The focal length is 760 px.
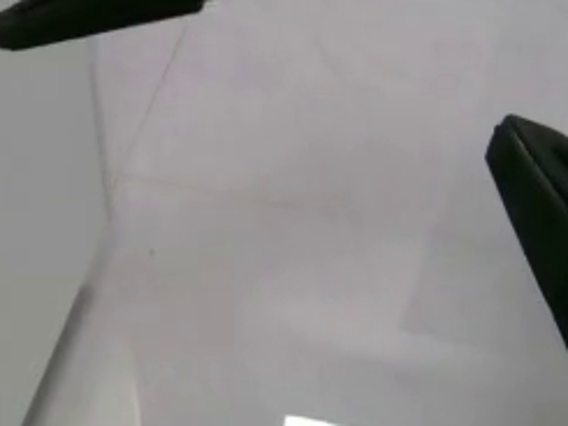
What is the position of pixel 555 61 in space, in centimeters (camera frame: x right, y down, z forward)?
(37.4, -21.5, 114.2)

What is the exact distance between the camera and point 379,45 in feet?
3.67

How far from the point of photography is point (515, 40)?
116.5 cm

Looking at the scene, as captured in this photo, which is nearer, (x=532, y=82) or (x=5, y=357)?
(x=5, y=357)

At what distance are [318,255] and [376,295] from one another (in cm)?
7.7

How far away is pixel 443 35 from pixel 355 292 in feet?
1.55

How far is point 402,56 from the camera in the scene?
3.633ft

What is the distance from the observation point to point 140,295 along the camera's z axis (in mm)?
867

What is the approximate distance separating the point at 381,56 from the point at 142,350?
21.31 inches

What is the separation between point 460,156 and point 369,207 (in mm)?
149

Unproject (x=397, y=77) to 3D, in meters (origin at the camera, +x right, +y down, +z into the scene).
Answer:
(0.150, -0.187, 1.082)

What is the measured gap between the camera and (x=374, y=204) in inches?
36.90

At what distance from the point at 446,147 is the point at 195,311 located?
15.25 inches

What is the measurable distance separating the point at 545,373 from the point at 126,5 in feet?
2.43

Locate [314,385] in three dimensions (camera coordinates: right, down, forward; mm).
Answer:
(29, 186, 847)

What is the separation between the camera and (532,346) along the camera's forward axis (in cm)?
88.2

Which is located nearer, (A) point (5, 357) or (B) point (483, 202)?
(A) point (5, 357)

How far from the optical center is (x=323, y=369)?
85.7 centimetres

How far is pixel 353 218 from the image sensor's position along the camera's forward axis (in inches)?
36.39

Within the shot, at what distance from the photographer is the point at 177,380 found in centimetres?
82.3
